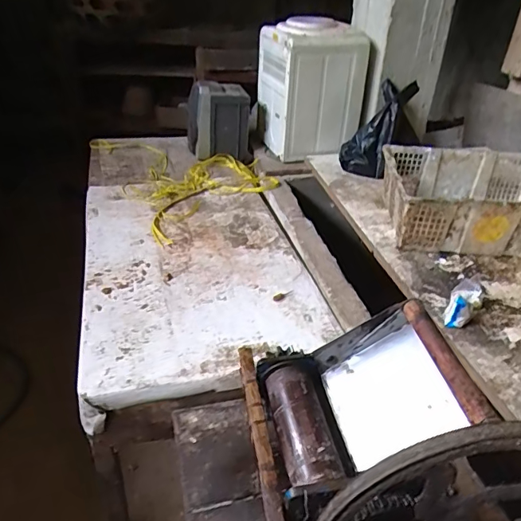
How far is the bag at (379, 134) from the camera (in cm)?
156.6
